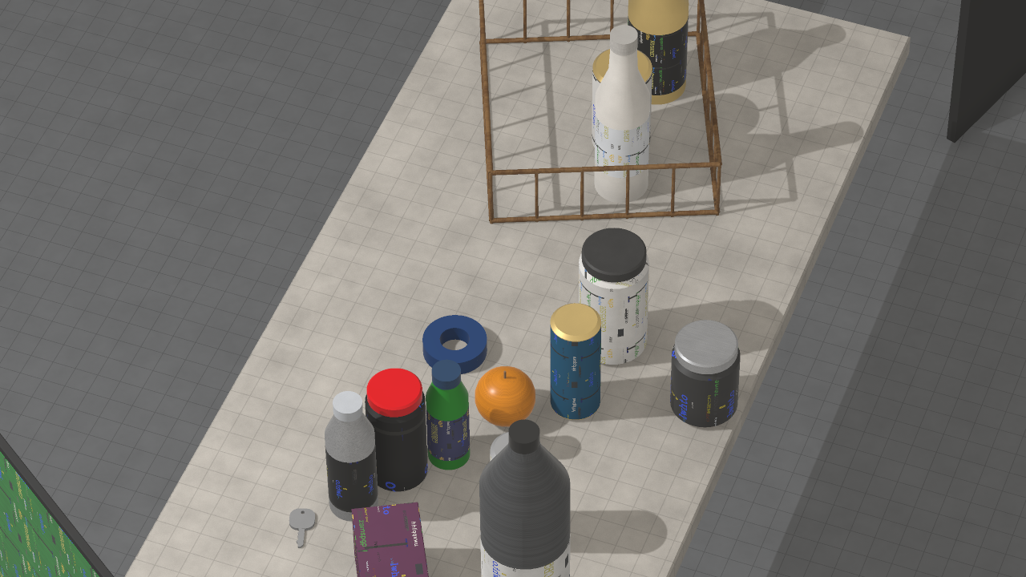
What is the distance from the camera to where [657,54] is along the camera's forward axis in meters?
4.328

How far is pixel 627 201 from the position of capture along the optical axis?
4248 millimetres

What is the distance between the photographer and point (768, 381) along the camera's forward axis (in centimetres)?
512.7

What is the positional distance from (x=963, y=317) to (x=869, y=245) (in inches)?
7.06

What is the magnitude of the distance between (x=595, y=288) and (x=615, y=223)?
24.1 cm

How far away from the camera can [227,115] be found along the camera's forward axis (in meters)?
5.470

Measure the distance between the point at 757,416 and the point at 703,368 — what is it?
1.105 m

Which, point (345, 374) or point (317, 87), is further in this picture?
point (317, 87)

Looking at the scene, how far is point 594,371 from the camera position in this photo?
158.37 inches

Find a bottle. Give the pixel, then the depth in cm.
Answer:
(622, 120), 418.9 cm

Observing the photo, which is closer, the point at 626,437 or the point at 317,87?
the point at 626,437

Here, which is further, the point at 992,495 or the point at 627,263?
the point at 992,495

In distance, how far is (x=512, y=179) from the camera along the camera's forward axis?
4311 mm

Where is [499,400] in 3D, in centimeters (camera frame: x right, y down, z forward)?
(-1.4, 11.7, 402.6)

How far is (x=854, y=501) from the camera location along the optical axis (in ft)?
16.366

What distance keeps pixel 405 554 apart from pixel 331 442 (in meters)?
0.142

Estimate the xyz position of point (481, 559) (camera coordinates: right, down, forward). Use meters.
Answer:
(-0.031, 0.267, 3.791)

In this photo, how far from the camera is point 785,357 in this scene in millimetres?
5156
